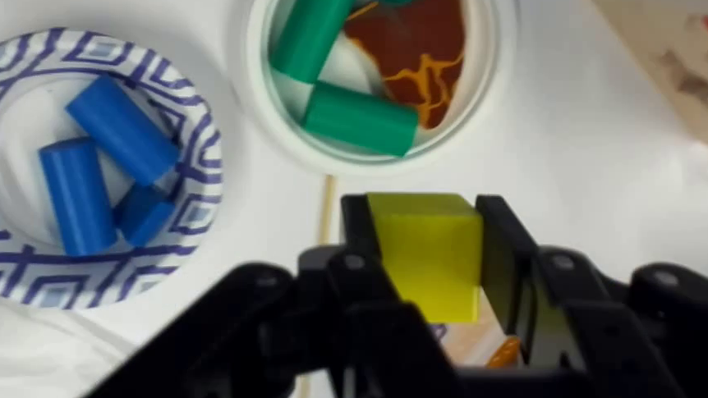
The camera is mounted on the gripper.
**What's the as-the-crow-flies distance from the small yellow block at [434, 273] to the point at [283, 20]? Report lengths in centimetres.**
Best guess: 21.4 centimetres.

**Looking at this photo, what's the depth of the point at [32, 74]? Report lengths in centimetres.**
Approximately 31.7 centimetres.

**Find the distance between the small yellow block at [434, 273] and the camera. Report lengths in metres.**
The small yellow block at [434, 273] sits about 0.162 metres away.

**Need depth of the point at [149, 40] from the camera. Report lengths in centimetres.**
Around 33.2 centimetres.

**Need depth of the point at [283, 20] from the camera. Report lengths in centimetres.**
I'd say 32.9 centimetres.

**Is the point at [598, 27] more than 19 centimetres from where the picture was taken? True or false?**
True.

